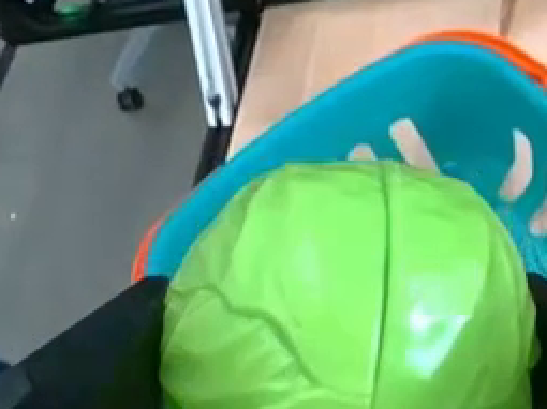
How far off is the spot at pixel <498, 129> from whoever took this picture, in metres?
roughly 0.366 m
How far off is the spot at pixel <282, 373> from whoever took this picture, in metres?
roughly 0.084 m
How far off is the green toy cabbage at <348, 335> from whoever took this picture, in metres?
roughly 0.082 m
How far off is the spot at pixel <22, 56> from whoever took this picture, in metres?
roughly 2.281 m
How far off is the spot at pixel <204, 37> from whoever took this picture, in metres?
roughly 0.502 m
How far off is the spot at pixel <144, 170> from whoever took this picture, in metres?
roughly 1.796 m
